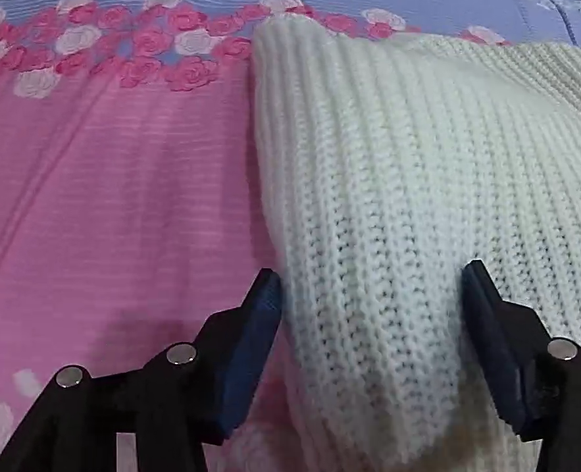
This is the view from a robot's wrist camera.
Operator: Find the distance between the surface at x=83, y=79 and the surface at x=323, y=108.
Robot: Approximately 7.1 in.
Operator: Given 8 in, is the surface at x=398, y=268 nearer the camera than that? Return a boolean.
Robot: True
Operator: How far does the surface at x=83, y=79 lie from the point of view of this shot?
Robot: Approximately 9.0 in.
